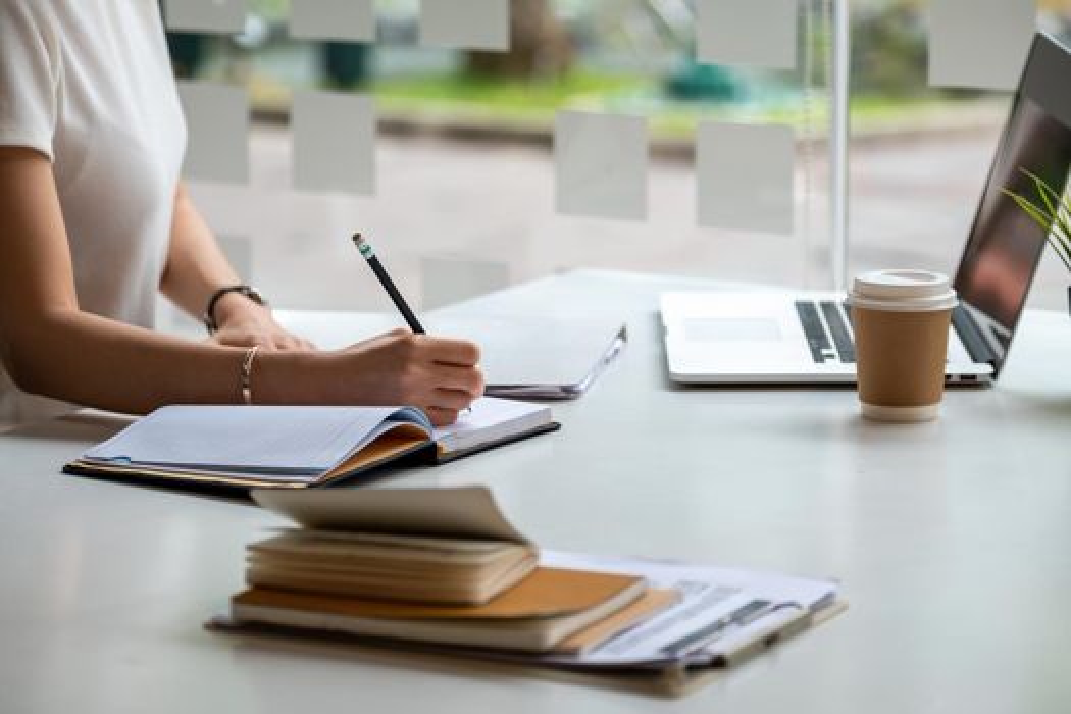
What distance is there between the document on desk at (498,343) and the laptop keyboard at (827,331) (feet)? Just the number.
0.9
